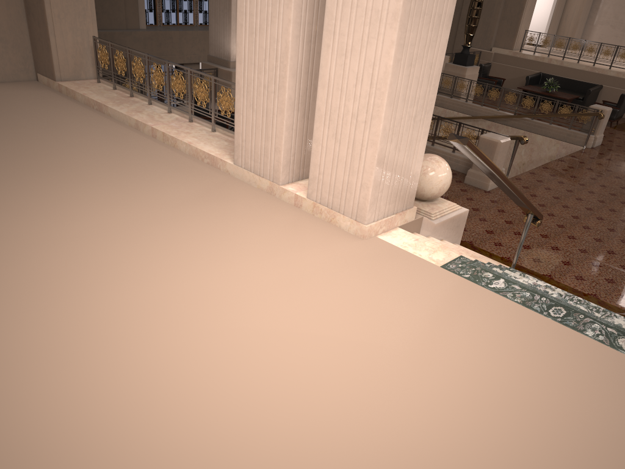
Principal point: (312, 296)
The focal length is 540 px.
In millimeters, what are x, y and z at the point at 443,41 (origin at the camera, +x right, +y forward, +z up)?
(1014, 4166, 1970)

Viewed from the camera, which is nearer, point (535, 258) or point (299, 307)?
point (299, 307)

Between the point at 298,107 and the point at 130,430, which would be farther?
the point at 298,107

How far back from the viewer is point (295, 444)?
8.44ft

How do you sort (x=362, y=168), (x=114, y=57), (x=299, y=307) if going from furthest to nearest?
(x=114, y=57) > (x=362, y=168) > (x=299, y=307)

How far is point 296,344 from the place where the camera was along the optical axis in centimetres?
323

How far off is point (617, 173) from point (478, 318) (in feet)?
28.4

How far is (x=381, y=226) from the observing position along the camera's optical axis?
183 inches

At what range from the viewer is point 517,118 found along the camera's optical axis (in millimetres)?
12706

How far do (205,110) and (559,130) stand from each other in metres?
7.99

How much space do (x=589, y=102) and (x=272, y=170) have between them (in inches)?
534

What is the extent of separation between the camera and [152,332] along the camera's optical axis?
319 centimetres

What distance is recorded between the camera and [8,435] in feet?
8.03

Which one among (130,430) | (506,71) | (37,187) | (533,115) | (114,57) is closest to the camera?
(130,430)

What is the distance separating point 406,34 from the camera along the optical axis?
381 cm

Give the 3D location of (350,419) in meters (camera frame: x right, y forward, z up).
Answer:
(0.19, 2.75, -0.63)

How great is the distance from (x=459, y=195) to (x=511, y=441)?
6346mm

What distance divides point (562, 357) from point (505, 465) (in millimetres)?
1115

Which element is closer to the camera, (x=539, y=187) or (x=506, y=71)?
(x=539, y=187)

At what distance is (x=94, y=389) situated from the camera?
275cm

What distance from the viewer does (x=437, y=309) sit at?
3719 mm

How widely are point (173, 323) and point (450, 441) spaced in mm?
1750

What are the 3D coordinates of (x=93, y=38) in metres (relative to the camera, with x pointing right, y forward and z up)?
(-3.07, 7.55, 3.61)
